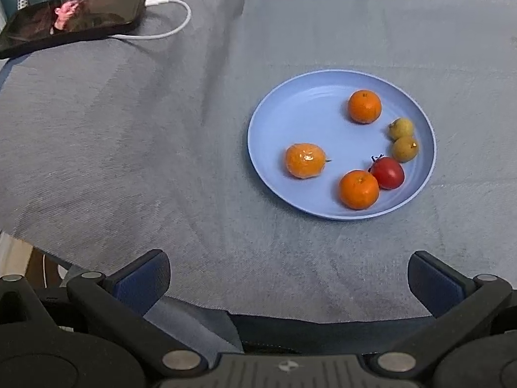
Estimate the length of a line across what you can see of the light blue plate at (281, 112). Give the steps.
True size ~ 19.9 cm
Edges: (246, 145), (436, 145)
Size in pixels = 436 - 246 = 190 px
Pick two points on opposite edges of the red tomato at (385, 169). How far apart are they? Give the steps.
True size ~ 3.4 cm
Edges: (379, 159), (397, 188)
Size in pixels = sqrt((397 - 379)**2 + (188 - 159)**2) = 34 px
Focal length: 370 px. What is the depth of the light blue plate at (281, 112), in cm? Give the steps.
Depth = focal length * true size / size in pixels = 370 * 19.9 / 190 = 38.8 cm
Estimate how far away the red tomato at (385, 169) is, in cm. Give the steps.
Depth = focal length * true size / size in pixels = 370 * 3.4 / 34 = 37.0 cm
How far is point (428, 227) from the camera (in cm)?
34.2
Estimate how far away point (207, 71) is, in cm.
39.7
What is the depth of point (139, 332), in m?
0.068
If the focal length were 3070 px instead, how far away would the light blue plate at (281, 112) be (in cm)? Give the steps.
Depth = focal length * true size / size in pixels = 3070 * 19.9 / 190 = 321.5 cm
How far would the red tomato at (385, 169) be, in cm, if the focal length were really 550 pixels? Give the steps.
Depth = focal length * true size / size in pixels = 550 * 3.4 / 34 = 55.0 cm
